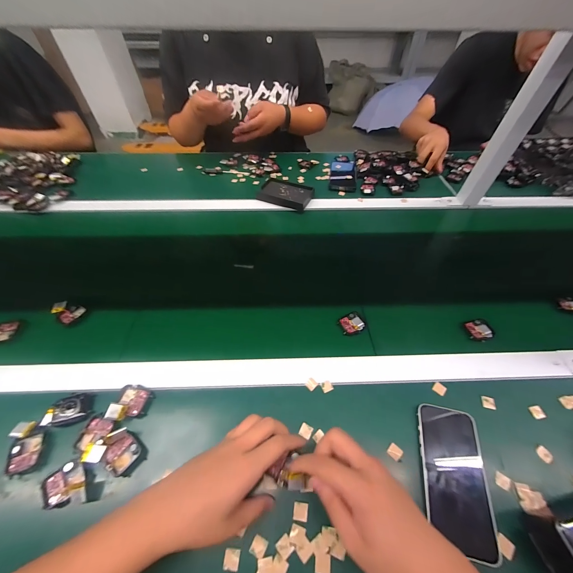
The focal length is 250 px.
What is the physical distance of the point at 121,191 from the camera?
708 mm

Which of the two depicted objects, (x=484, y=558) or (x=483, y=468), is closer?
(x=484, y=558)

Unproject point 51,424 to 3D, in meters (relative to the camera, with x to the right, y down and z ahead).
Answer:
(-0.308, 0.180, 0.325)

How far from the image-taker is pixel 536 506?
29.0 centimetres

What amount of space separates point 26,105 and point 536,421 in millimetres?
1527

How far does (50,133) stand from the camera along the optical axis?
2.829 ft

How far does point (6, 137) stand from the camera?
792 millimetres

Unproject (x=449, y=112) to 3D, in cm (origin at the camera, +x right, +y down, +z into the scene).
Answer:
(65.0, -69.6, 99.0)

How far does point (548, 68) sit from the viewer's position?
0.455m

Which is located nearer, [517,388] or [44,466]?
[44,466]

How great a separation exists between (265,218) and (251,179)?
0.160m

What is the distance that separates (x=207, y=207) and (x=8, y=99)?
83.3 cm

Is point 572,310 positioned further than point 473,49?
No

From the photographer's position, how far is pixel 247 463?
0.260m

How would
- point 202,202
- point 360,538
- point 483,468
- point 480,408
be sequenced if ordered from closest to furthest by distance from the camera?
1. point 360,538
2. point 483,468
3. point 480,408
4. point 202,202

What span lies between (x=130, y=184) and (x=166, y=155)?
0.156 m

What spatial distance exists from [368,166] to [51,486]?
912 mm

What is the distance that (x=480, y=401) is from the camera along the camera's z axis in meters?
0.361

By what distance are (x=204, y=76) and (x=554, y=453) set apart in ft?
3.798

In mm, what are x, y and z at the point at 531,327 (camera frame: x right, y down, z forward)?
(537, 89, 543)

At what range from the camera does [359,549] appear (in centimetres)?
21.5

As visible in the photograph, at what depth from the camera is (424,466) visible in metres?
0.307

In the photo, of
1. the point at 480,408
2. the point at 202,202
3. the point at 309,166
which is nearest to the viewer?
the point at 480,408
